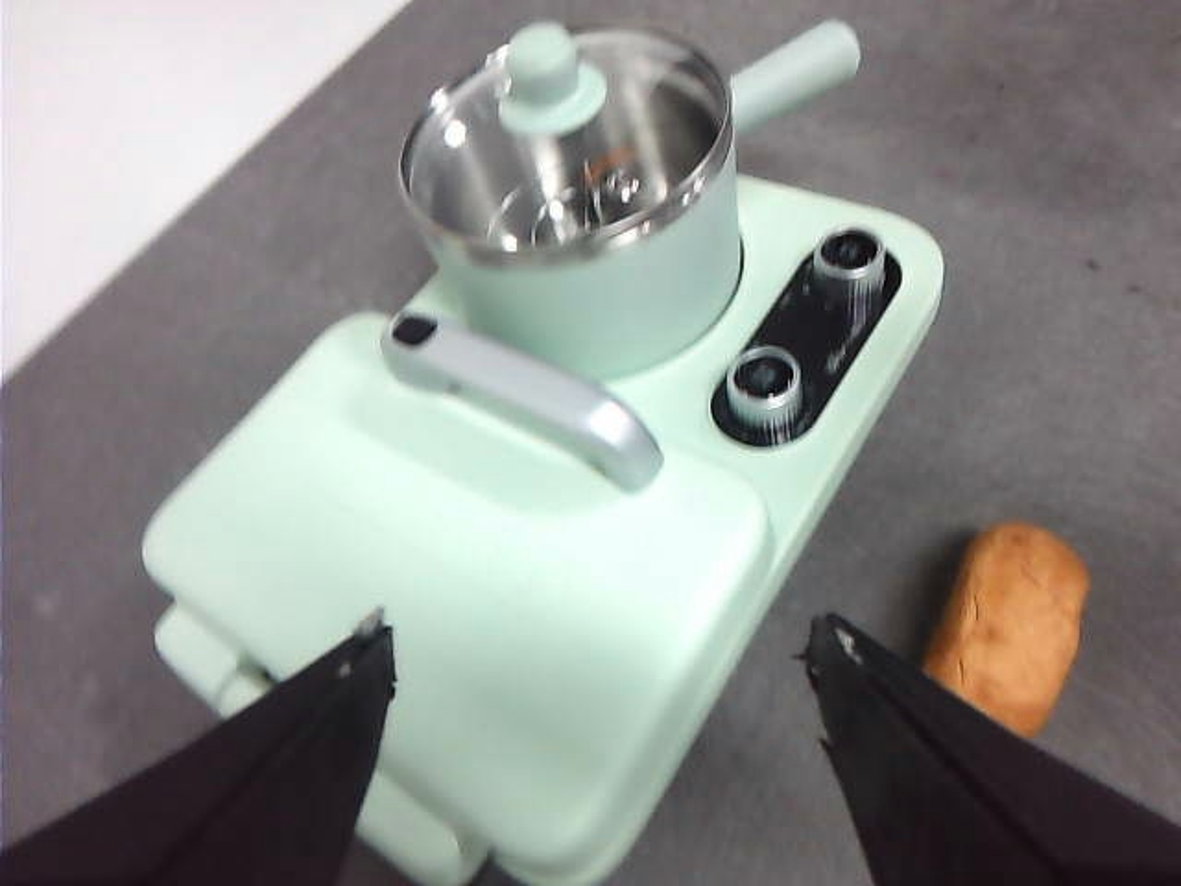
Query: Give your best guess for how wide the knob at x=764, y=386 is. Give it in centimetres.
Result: I'd put it at 3.3 cm.
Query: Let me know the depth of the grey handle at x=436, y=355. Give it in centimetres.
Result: Roughly 36.1 cm from the viewpoint.
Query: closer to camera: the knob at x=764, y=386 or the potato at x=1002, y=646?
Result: The potato is in front.
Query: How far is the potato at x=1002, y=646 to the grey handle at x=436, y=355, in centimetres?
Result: ~25.8 cm
